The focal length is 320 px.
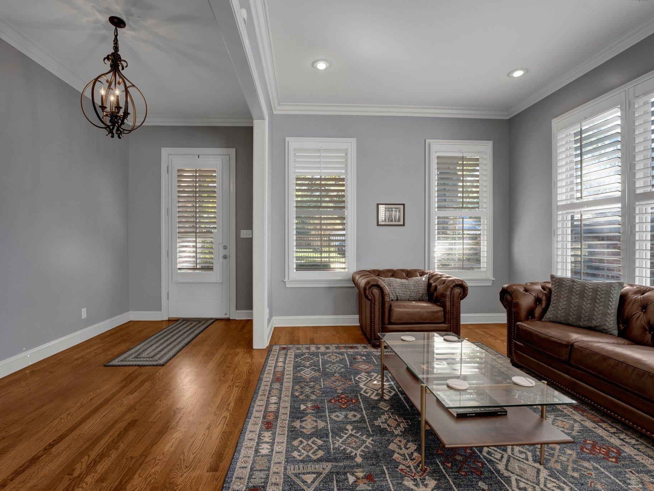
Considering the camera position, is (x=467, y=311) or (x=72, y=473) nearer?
(x=72, y=473)

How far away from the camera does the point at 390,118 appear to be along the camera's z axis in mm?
4407

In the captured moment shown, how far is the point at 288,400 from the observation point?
90.4 inches

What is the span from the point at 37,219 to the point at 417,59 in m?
3.98

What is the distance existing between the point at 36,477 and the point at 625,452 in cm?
298

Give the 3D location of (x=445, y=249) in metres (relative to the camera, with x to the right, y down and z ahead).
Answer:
(1.60, 0.05, 4.46)

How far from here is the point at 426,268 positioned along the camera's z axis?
4428 mm

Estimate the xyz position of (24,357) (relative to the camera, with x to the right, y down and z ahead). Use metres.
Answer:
(-2.72, 1.00, 2.84)

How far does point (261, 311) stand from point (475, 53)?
3325 millimetres

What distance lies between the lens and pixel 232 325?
14.4 ft

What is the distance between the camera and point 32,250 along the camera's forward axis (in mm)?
2953

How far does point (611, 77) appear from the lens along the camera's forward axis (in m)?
3.08

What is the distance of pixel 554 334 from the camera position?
8.15 ft

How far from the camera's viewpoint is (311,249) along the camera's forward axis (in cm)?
432

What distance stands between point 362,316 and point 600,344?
2.22m

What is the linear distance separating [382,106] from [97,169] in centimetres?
368

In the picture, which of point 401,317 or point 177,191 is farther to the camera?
point 177,191

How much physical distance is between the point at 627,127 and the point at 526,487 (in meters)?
3.07

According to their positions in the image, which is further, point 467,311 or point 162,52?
point 467,311

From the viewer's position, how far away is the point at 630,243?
2.88m

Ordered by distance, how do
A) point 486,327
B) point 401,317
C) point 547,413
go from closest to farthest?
point 547,413
point 401,317
point 486,327

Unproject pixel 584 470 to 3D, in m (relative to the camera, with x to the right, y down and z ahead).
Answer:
(1.25, 1.09, 1.61)

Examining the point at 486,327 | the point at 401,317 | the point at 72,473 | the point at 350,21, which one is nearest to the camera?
the point at 72,473
